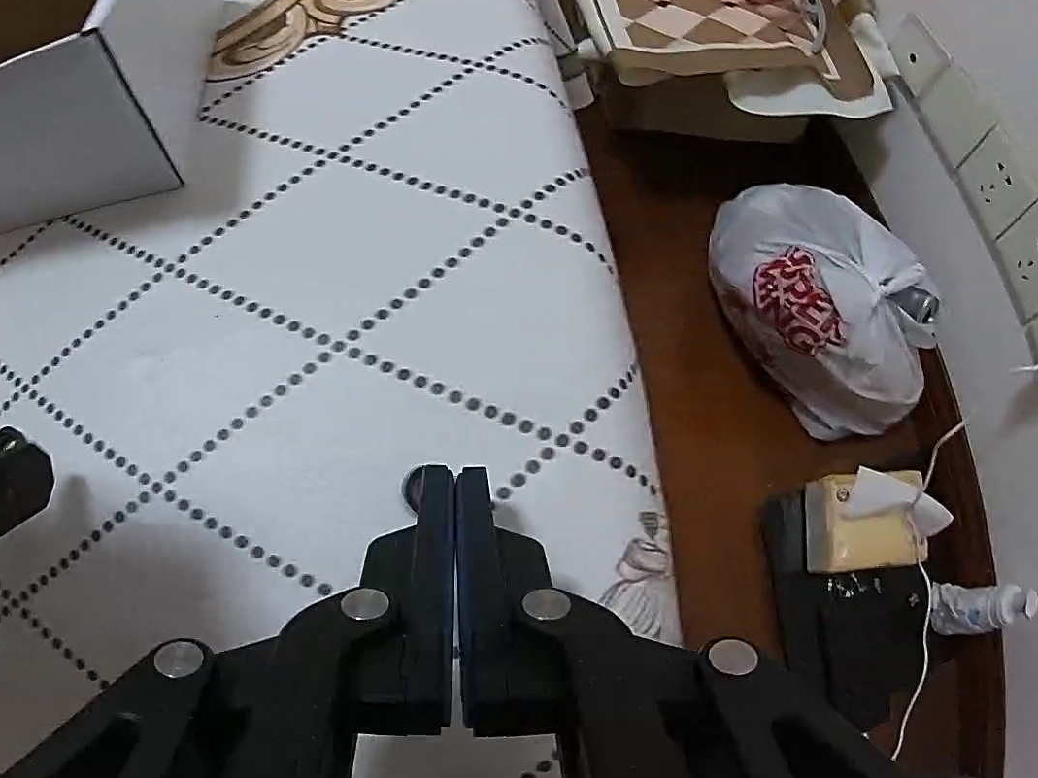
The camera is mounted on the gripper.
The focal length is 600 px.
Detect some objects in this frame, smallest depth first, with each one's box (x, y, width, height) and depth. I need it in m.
white plastic bag: [709, 185, 228, 255], 0.458 m
white power socket: [889, 14, 61, 84], 0.466 m

